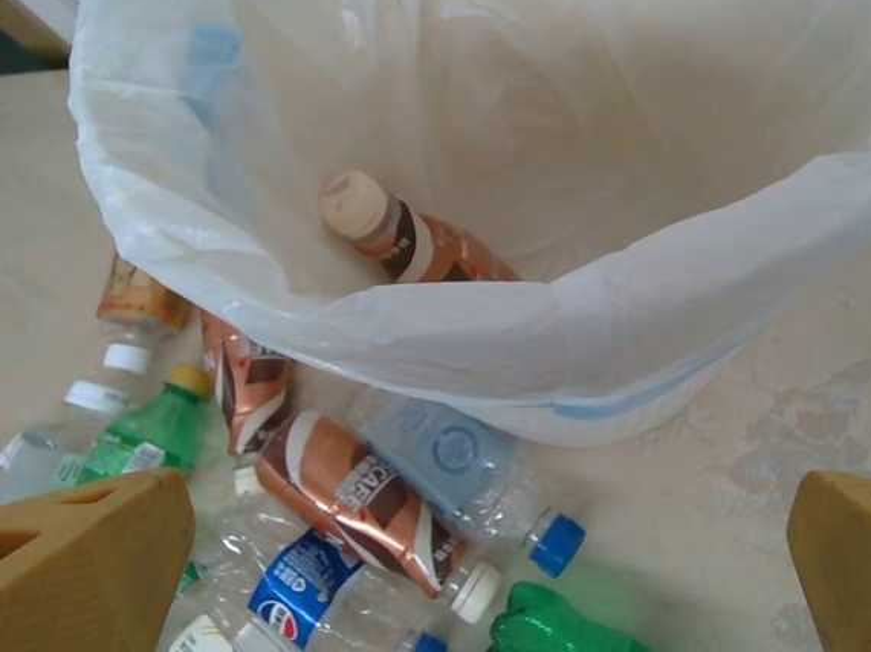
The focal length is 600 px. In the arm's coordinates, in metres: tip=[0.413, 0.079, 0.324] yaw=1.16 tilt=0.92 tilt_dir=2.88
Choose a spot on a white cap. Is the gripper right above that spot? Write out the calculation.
White cap: pixel (352, 200)
Spot straight below the gripper: (587, 547)
Error right in the picture ≈ -0.099 m
Error up in the picture ≈ 0.157 m
Picture right, in the arm's axes = (cos(yaw), sin(yaw)) = (cos(1.16), sin(1.16)) = (0.399, 0.917)
Picture up, in the arm's axes = (-sin(yaw), cos(yaw)) = (-0.917, 0.399)
Move = error right × picture right + error up × picture up = -0.099 × (0.399, 0.917) + 0.157 × (-0.917, 0.399) = (-0.183, -0.028) m
Goal = tip + move = (0.413, 0.079) + (-0.183, -0.028) = (0.230, 0.051) m
Distance to move = √((-0.183)² + (-0.028)²) = 0.185 m
Lined up (within 0.02 m)? 0.185 ≥ 0.02, so no
